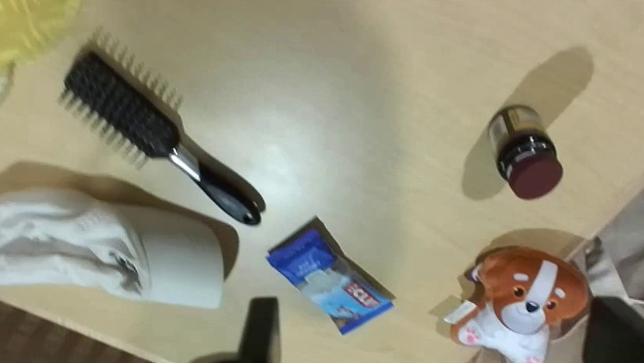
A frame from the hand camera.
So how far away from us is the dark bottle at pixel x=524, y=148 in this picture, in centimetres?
The dark bottle at pixel x=524, y=148 sits about 44.0 centimetres away.
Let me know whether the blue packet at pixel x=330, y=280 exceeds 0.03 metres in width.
Yes.
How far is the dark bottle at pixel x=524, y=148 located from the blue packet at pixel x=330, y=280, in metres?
Just about 0.252 metres.
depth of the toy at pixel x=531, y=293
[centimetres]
Maybe 55.2 centimetres.
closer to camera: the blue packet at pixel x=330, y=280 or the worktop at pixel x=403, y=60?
The worktop is nearer.
